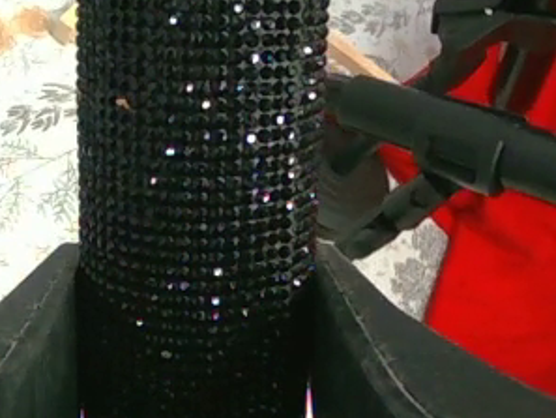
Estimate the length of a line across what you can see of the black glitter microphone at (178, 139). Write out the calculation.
Physical size ~ 3.5 cm
Opposite edges: (79, 139), (319, 141)
Size in the image = sqrt((319 - 79)**2 + (141 - 139)**2) = 240 px
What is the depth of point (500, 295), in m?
0.663
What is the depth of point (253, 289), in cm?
11.4
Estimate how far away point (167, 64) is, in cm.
10.7
